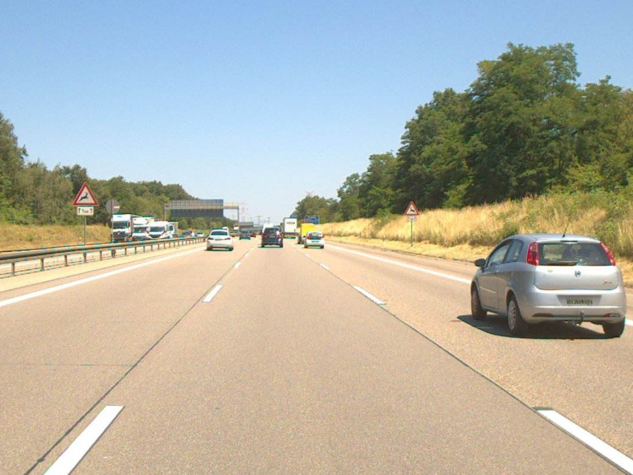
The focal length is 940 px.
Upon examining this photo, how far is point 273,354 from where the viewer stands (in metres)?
11.5

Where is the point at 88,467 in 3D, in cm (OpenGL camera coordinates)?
(-147, -140, -603)

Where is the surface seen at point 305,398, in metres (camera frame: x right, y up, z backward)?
(-0.10, -1.39, -8.55)

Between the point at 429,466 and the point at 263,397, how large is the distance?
2743mm

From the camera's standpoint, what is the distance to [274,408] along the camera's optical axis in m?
8.01

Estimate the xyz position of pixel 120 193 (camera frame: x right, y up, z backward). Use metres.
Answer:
(-8.93, 1.92, -42.69)

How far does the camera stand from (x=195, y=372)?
390 inches

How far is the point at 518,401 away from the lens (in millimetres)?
8508

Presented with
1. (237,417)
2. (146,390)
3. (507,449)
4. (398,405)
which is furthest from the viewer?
(146,390)

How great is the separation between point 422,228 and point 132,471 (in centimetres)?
6984

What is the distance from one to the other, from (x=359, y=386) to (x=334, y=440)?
2445 millimetres

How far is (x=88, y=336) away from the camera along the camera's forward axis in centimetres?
1312

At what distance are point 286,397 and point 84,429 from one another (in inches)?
81.4

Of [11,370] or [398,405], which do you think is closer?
[398,405]

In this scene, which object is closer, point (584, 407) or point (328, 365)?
point (584, 407)

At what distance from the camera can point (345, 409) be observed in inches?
315

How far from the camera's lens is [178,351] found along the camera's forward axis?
11.6 m

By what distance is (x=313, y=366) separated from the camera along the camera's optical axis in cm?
1053

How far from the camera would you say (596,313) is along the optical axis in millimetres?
12447

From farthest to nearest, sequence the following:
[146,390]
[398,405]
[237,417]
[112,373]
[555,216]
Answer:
1. [555,216]
2. [112,373]
3. [146,390]
4. [398,405]
5. [237,417]

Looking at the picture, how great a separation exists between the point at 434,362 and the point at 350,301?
9.13m

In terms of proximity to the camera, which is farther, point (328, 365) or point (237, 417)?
point (328, 365)

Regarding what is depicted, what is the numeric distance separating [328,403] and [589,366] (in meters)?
3.87
